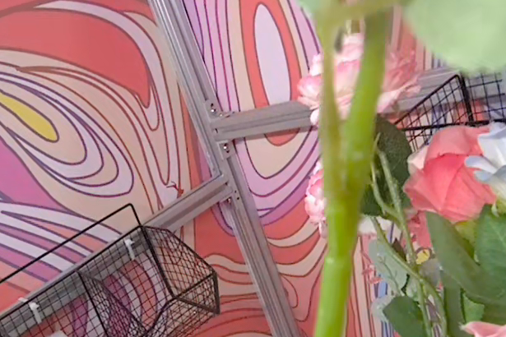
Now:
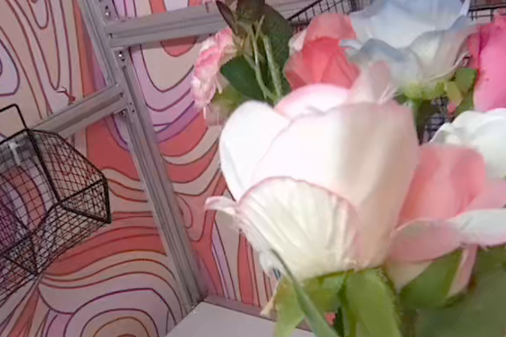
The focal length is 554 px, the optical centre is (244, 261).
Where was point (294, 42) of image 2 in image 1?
[415, 159]
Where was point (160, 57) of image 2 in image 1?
[264, 147]
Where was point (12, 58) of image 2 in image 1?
[127, 161]
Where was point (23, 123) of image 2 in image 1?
[137, 220]
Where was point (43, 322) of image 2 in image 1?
out of view
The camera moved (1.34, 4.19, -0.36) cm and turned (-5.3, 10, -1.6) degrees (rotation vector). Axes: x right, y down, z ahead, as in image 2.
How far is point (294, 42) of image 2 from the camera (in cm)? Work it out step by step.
Same point in image 1: (415, 159)
Lens distortion: small, but non-square pixels can throw off triangulation
Depth ≈ 36.6 cm
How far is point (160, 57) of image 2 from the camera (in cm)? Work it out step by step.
Same point in image 1: (264, 147)
Lens distortion: small, but non-square pixels can throw off triangulation
Depth ≈ 83.2 cm
